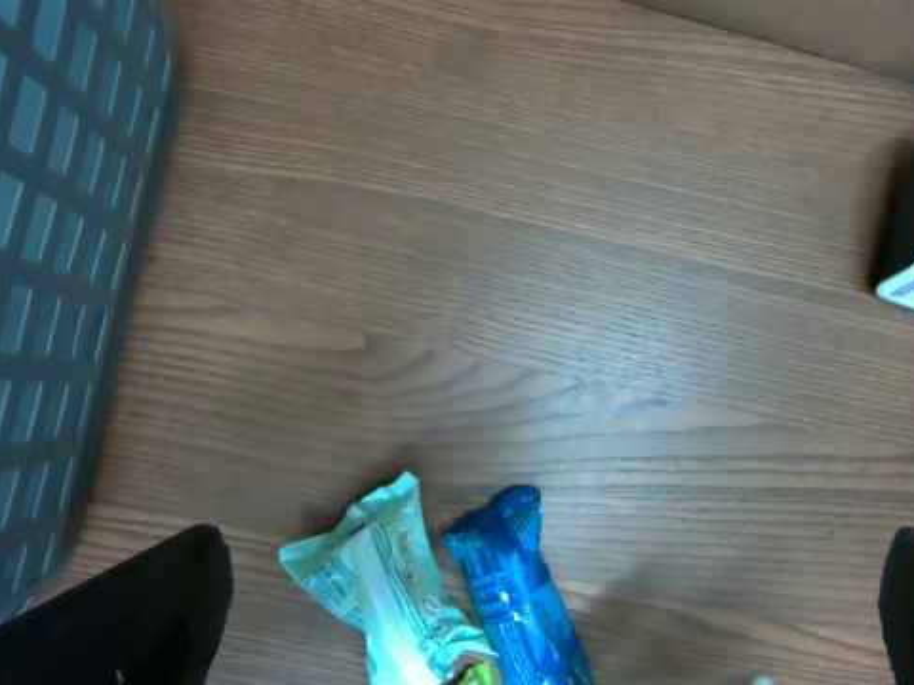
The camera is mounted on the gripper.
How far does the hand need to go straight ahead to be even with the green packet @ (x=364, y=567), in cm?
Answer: 16.0 centimeters in the pointing direction.
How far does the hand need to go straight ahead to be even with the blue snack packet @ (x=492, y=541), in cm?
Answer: 18.1 centimeters in the pointing direction.
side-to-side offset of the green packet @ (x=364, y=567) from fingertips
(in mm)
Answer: Looks like 92 millimeters to the left.
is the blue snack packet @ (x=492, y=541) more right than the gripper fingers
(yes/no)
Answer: No.
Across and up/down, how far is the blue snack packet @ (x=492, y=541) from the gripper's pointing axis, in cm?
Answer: It's 2.9 centimeters to the left and 16.9 centimeters down.
